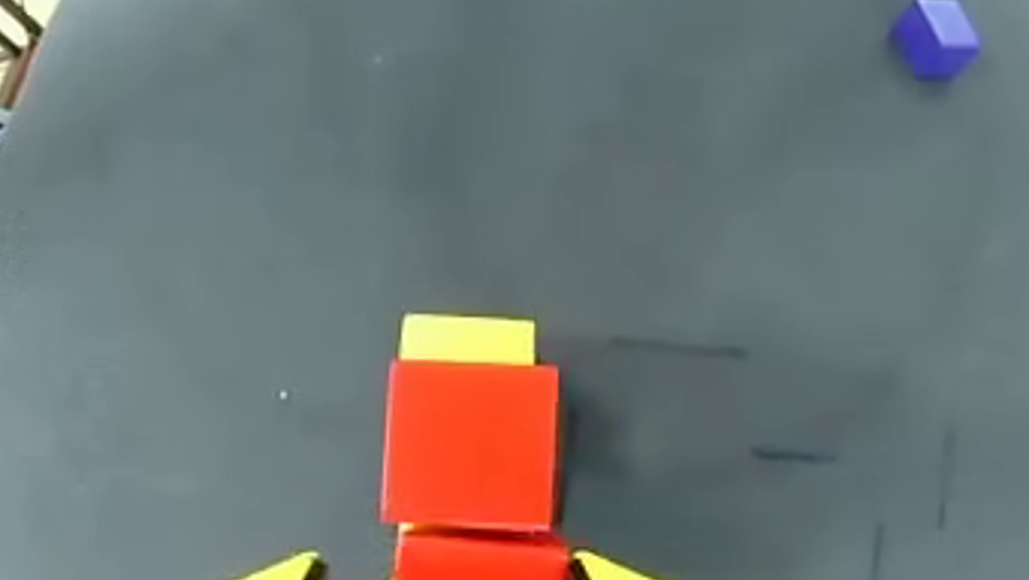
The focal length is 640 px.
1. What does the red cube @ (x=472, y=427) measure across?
3.0 centimetres
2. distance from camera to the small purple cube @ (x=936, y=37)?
21.2 centimetres
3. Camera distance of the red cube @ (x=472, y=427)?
11.3 centimetres
